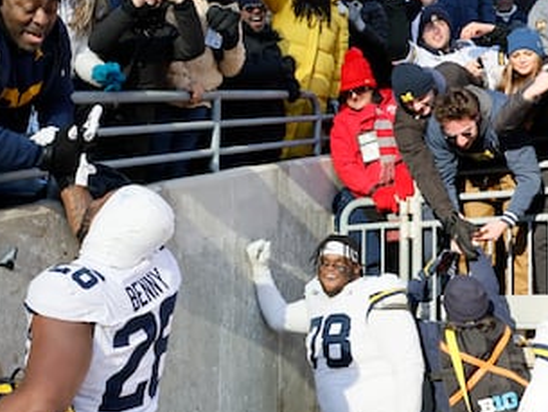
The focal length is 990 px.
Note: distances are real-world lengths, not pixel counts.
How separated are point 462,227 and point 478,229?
249mm

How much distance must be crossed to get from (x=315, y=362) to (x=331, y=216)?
1839 mm

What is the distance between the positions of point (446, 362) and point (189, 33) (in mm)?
2523

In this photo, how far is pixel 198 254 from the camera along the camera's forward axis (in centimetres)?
607

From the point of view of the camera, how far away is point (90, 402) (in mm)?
3113

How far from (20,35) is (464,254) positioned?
3.61m

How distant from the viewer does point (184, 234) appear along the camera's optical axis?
593 cm

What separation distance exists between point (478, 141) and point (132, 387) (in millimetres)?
4194

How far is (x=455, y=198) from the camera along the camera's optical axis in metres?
6.99

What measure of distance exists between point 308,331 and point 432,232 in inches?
50.6

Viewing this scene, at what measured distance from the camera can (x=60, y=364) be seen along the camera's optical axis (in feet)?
9.38

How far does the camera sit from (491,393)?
6.06 m

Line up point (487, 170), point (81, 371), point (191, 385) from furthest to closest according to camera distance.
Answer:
point (487, 170), point (191, 385), point (81, 371)

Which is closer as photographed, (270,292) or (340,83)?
(270,292)

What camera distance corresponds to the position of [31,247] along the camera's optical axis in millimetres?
4682

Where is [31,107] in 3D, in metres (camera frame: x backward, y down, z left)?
(-4.63, -0.46, 1.14)

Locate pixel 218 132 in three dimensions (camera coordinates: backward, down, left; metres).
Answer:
(-6.47, -0.48, 0.36)

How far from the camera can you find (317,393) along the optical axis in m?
6.70

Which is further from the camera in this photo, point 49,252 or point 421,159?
point 421,159

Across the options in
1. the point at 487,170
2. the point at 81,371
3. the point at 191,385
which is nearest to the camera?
the point at 81,371

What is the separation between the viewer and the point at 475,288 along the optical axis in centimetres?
608

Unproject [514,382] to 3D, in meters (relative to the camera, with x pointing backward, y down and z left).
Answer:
(-6.07, 1.06, -1.45)

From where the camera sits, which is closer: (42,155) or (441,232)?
(42,155)
